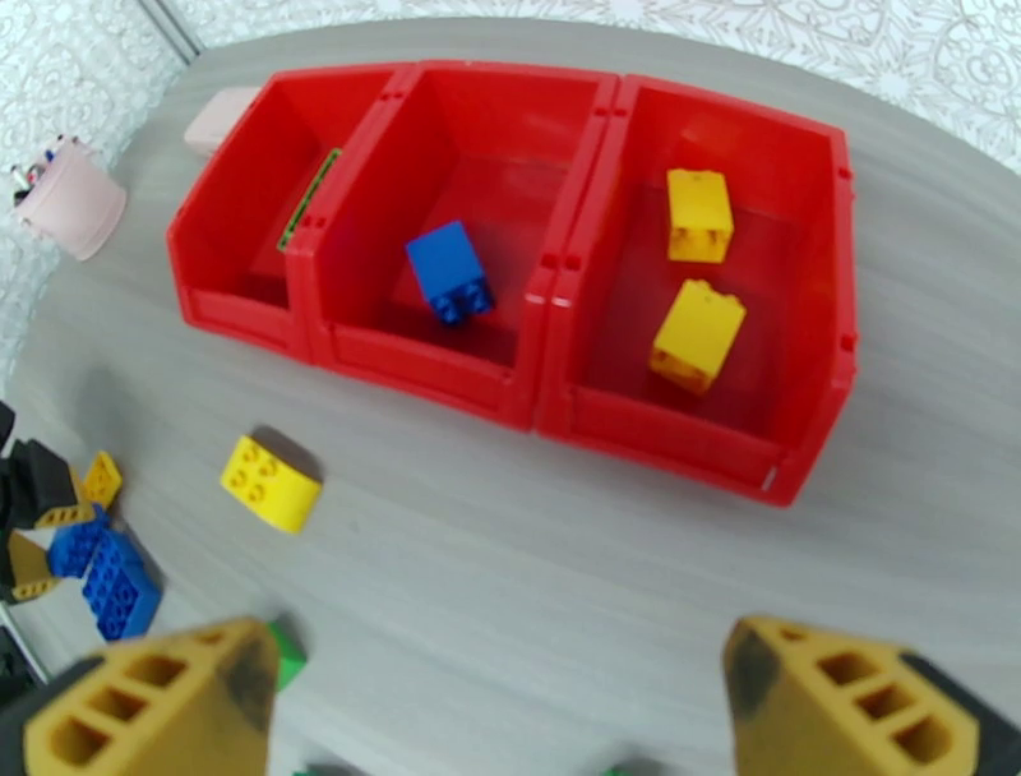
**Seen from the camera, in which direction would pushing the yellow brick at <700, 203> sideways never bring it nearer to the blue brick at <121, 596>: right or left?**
right

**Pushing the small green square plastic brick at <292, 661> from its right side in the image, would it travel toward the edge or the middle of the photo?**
the edge

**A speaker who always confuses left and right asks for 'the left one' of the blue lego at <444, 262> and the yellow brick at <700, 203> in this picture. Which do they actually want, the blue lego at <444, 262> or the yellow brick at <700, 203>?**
the yellow brick

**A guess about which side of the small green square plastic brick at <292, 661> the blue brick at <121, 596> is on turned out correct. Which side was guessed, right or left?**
left

